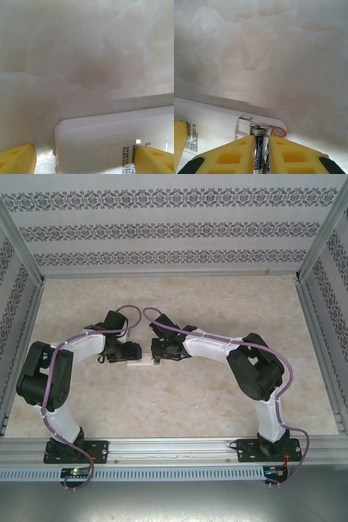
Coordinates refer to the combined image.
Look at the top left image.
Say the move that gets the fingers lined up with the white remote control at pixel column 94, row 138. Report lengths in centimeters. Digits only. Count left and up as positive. (-0.5, +1.4)
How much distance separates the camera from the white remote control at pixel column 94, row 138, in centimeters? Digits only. 8.4
